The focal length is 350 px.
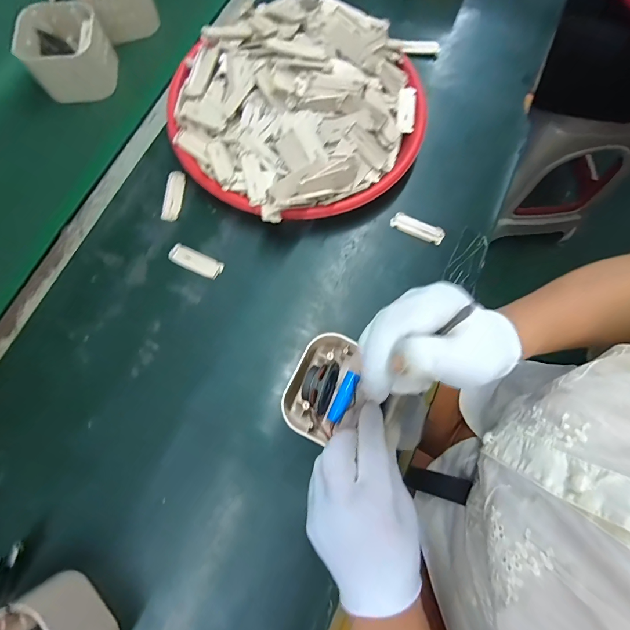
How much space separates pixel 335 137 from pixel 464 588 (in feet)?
1.555

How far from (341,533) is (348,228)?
29.5cm

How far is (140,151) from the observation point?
0.409 metres

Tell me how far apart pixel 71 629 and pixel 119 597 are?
0.150 feet

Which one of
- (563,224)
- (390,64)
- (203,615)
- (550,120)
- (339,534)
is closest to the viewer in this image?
(339,534)

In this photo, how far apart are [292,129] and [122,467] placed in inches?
14.05

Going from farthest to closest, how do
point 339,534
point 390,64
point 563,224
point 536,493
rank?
1. point 563,224
2. point 390,64
3. point 339,534
4. point 536,493

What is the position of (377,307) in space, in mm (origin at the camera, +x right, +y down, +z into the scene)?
(67, -8, 371)

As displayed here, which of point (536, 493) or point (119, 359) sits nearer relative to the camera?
point (536, 493)

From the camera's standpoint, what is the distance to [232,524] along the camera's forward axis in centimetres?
31.5

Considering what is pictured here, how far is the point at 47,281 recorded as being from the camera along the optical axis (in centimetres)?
37.1

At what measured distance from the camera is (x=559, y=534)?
205mm

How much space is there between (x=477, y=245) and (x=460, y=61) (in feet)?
0.885

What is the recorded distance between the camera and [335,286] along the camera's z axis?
0.376 meters

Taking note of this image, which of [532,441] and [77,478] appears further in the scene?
[77,478]

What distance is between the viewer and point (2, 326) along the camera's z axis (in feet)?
1.181

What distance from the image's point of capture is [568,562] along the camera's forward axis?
0.194m

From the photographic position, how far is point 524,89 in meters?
0.445

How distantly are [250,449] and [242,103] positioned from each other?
355mm

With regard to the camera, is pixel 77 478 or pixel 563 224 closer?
pixel 77 478

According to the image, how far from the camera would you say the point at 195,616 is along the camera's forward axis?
296 millimetres

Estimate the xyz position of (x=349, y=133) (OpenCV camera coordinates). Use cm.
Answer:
(3.5, -18.6, 35.4)

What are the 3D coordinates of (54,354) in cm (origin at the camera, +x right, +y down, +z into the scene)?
(-26.4, 4.0, 34.9)
